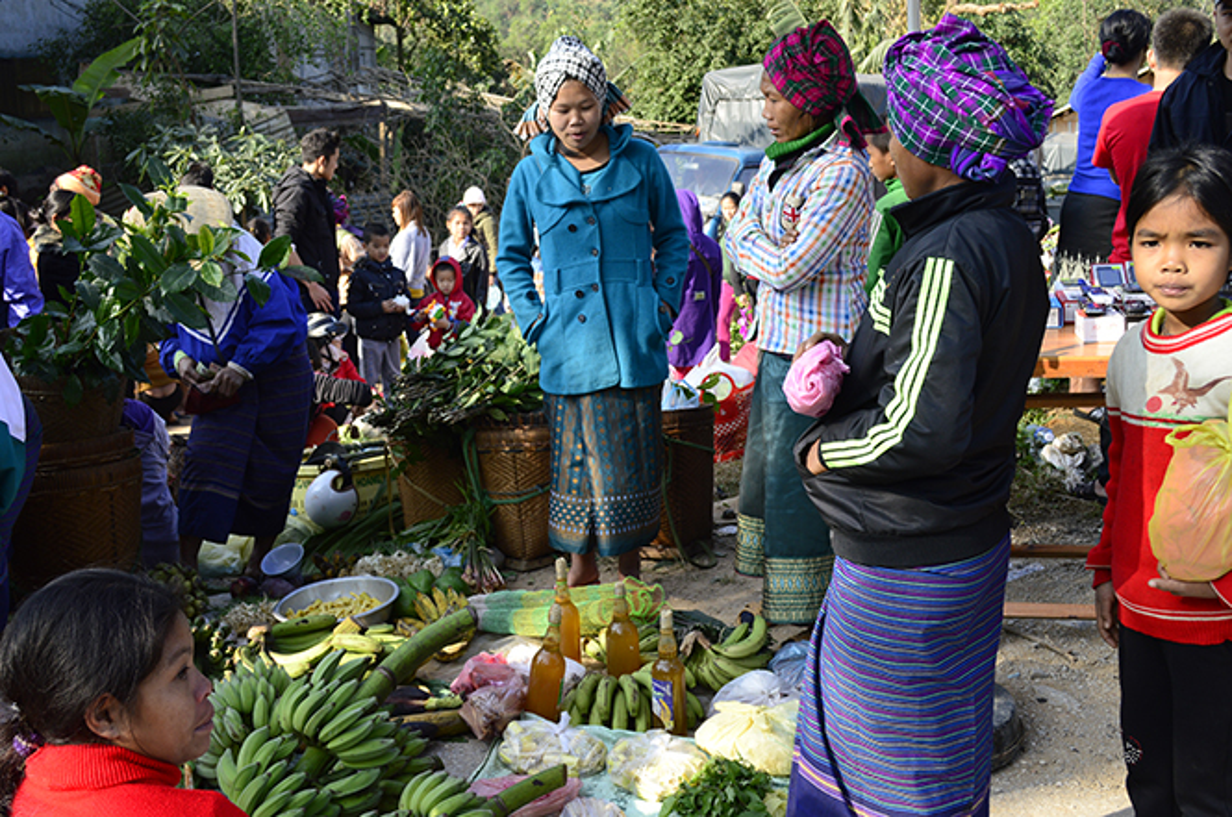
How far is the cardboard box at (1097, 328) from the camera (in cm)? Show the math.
Edges: (1074, 327), (1125, 326)
True size ≈ 19.1 cm
Apparent size = √((1125 - 1074)² + (327 - 326)²) = 51 px
Focal length ≈ 1010 px
Distance from the camera = focal length × true size / apparent size = 1010 × 19.1 / 51 = 378.3 cm
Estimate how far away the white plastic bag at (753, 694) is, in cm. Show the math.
Edges: (708, 709), (799, 695)
True size ≈ 30.8 cm
Apparent size = √((799 - 708)² + (709 - 695)²) = 92 px
Distance from the camera = focal length × true size / apparent size = 1010 × 30.8 / 92 = 338.1 cm
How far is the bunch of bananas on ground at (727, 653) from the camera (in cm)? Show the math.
Edges: (681, 656), (768, 633)
True size ≈ 32.7 cm
Apparent size = √((768 - 681)² + (656 - 633)²) = 90 px
Distance from the camera = focal length × true size / apparent size = 1010 × 32.7 / 90 = 367.0 cm
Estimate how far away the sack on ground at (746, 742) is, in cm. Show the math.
Edges: (694, 738), (794, 738)
True size ≈ 30.3 cm
Apparent size = 794 - 694 = 100 px
Distance from the camera = focal length × true size / apparent size = 1010 × 30.3 / 100 = 306.0 cm
